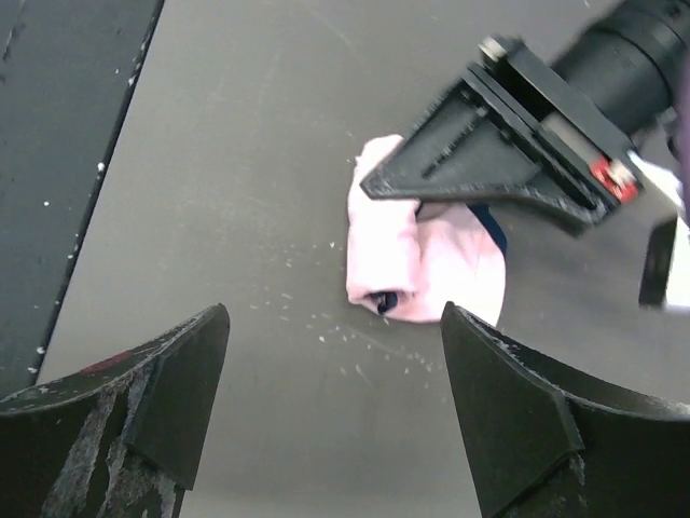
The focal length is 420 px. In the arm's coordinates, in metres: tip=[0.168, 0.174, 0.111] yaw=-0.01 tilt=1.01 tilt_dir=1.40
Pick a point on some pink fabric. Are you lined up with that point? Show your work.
Pink fabric: at (442, 258)
Where the gripper would land if it went straight down: (293, 317)
Error right in the image ≈ 0.086 m
Error up in the image ≈ 0.036 m
Image right, in the arm's axes = (cos(yaw), sin(yaw)) = (cos(-0.01), sin(-0.01)) = (1.000, -0.010)
Image up, in the arm's axes = (-sin(yaw), cos(yaw)) = (0.010, 1.000)
Move = error right * image right + error up * image up = 0.086 * (1.000, -0.010) + 0.036 * (0.010, 1.000) = (0.086, 0.035) m
Target = tip + move = (0.168, 0.174) + (0.086, 0.035) = (0.254, 0.209) m
Length of the move = sqrt(0.086^2 + 0.035^2) = 0.093 m
Lined up (within 0.02 m)? 0.093 >= 0.02, so no
